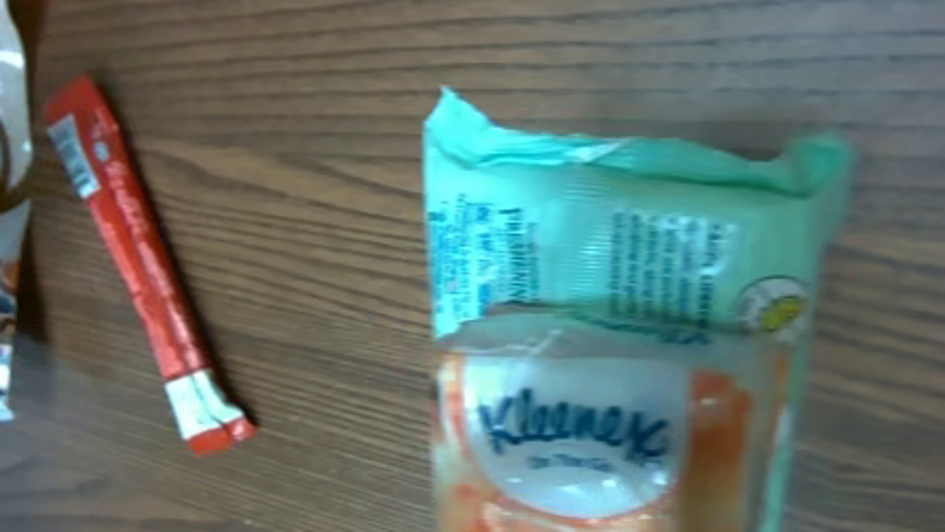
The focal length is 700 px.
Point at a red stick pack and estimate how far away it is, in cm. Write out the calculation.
Pixel: (85, 130)
Edges: (63, 90), (226, 448)
Span in the image = √((226 - 63)² + (448 - 90)²) = 393 px
Real span ≈ 15.8 cm
Distance = focal length × real span / span in the image = 700 × 15.8 / 393 = 28.1 cm
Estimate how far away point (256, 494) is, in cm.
30.8
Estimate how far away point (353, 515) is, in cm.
29.2
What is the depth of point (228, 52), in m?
0.26
